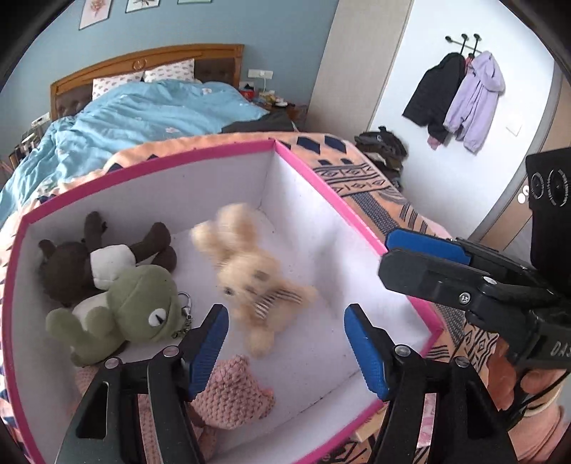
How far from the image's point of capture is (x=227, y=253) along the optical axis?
14.8 cm

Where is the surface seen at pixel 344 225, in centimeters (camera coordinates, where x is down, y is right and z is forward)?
(-2.2, 4.7, 17.8)

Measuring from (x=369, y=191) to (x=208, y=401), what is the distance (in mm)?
417

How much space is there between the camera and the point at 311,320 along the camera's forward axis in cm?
21.6

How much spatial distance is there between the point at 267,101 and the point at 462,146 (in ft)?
5.358

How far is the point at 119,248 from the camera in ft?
0.502

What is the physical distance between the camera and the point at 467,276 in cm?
6.3

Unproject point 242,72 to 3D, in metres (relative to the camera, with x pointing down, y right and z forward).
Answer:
(-1.632, -0.408, 1.474)

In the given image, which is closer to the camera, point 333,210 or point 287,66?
point 333,210

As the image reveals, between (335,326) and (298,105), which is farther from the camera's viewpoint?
(298,105)

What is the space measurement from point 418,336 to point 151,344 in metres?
0.223

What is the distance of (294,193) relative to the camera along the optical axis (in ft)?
0.727

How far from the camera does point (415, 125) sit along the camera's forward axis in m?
1.183

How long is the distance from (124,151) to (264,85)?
1.955 m

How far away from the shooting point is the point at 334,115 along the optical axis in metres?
1.782

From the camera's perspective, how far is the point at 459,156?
98.1cm

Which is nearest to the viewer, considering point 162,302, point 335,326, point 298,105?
point 162,302

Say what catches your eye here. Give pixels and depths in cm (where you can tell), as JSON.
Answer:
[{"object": "brown plush", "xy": [78, 260]}, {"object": "cream plush rabbit", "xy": [249, 278], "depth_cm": 14.4}, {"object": "green frog plush", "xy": [131, 306], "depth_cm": 12.8}, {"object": "pink knitted toy", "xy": [232, 392], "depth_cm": 11.0}, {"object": "pink-rimmed white box", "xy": [321, 186], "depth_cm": 18.6}]
